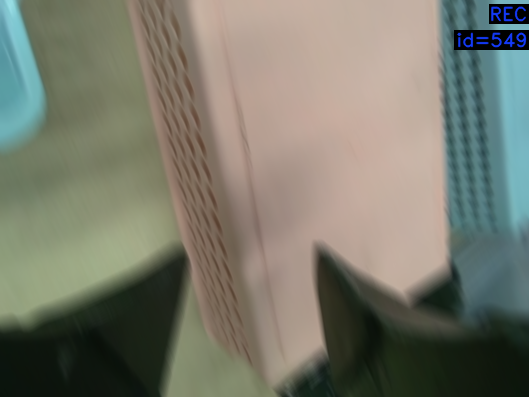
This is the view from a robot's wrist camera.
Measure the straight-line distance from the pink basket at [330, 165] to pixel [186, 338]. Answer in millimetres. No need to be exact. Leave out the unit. 172
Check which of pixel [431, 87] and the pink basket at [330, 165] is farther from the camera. pixel [431, 87]
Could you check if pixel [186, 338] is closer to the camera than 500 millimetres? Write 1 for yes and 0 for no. 1
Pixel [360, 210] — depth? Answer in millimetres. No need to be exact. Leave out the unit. 212
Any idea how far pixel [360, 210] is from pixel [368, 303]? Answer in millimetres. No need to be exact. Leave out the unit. 135
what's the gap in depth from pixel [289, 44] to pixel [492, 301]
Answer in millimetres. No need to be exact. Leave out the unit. 345
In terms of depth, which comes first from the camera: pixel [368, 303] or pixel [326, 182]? pixel [368, 303]
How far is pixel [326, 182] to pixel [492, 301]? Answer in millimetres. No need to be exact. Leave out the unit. 488
